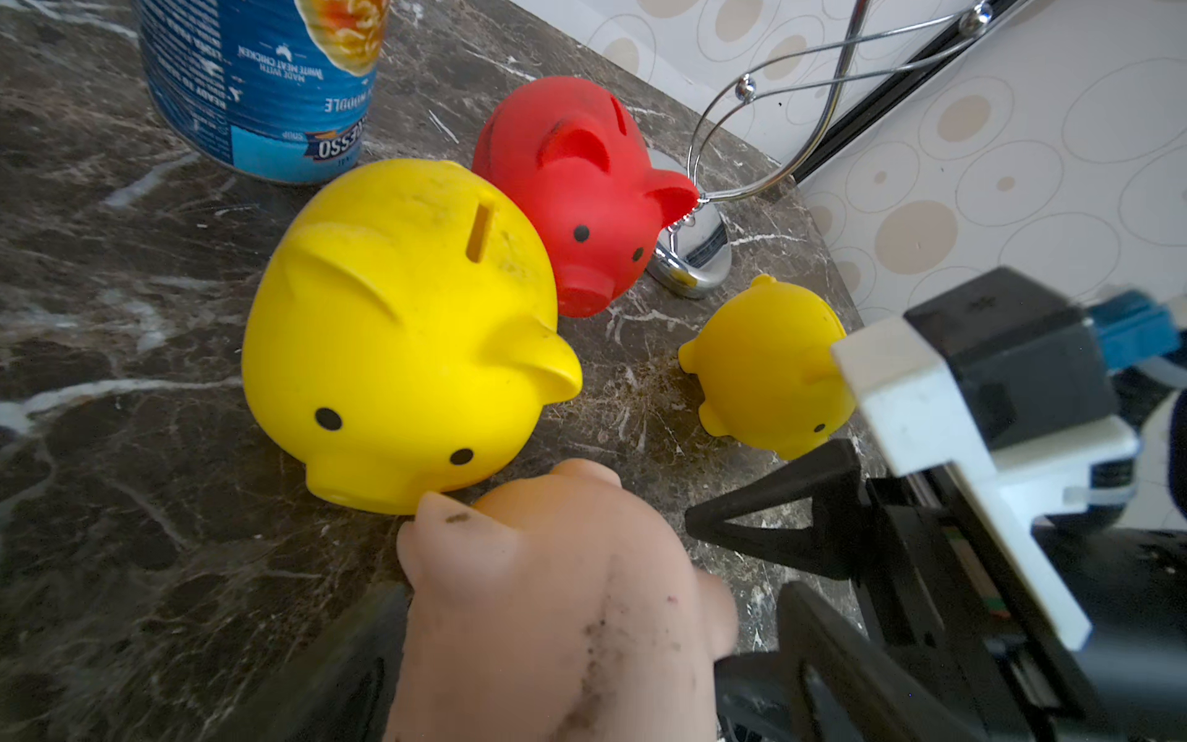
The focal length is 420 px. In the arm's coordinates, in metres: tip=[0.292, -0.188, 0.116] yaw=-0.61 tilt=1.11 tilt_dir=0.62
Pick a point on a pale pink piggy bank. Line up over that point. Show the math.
Pale pink piggy bank: pixel (552, 611)
Going straight down, the gripper lands at: (548, 609)
Gap right in the picture: about 0.002 m
Gap up in the picture: about -0.001 m
Picture right, in the arm's axes = (cos(yaw), sin(yaw)) = (cos(-0.61), sin(-0.61)) = (0.820, -0.573)
Picture up, in the arm's axes = (-sin(yaw), cos(yaw)) = (0.573, 0.820)
Move = gap right * picture right + gap up * picture up = 0.002 * (0.820, -0.573) + (-0.001) * (0.573, 0.820) = (0.001, -0.002) m
Target = tip + move = (0.292, -0.188) + (0.001, -0.002) = (0.293, -0.190) m
Distance to move = sqrt(0.001^2 + (-0.002)^2) = 0.002 m
Lined up before moving (within 0.02 m)? 0.002 < 0.02, so yes
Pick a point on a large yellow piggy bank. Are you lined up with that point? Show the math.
Large yellow piggy bank: pixel (397, 334)
Going straight down, the gripper lands at: (548, 609)
Gap right in the picture: about -0.051 m
Gap up in the picture: about 0.059 m
Picture right, in the arm's axes = (cos(yaw), sin(yaw)) = (cos(-0.61), sin(-0.61)) = (0.820, -0.573)
Picture up, in the arm's axes = (-sin(yaw), cos(yaw)) = (0.573, 0.820)
Move = gap right * picture right + gap up * picture up = -0.051 * (0.820, -0.573) + 0.059 * (0.573, 0.820) = (-0.008, 0.078) m
Target = tip + move = (0.292, -0.188) + (-0.008, 0.078) = (0.284, -0.110) m
Distance to move = sqrt((-0.008)^2 + 0.078^2) = 0.078 m
Lined up (within 0.02 m)? 0.078 >= 0.02, so no
